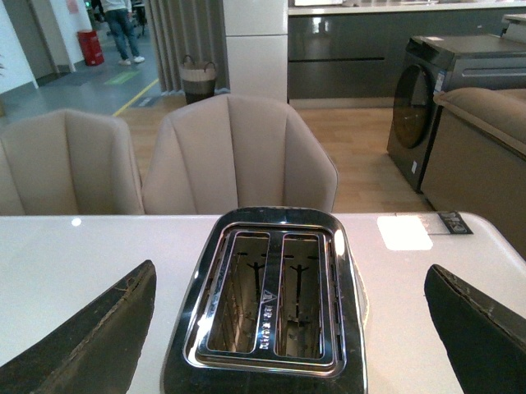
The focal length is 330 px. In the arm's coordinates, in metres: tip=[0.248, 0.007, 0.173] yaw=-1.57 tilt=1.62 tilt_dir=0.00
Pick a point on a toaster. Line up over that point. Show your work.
Toaster: at (271, 296)
Going straight down, the gripper lands: below the picture
Error right in the picture ≈ -0.005 m
Error up in the picture ≈ 0.132 m
Picture right, in the arm's axes = (cos(yaw), sin(yaw)) = (cos(-1.57), sin(-1.57)) = (0.001, -1.000)
Picture up, in the arm's axes = (-sin(yaw), cos(yaw)) = (1.000, 0.001)
Move = error right * picture right + error up * picture up = -0.005 * (0.001, -1.000) + 0.132 * (1.000, 0.001) = (0.132, 0.005) m
Goal = tip + move = (0.248, 0.007) + (0.132, 0.005) = (0.380, 0.012) m
Distance to move = sqrt(0.132^2 + 0.005^2) = 0.132 m
Lined up to begin with (within 0.02 m)? 0.132 >= 0.02, so no
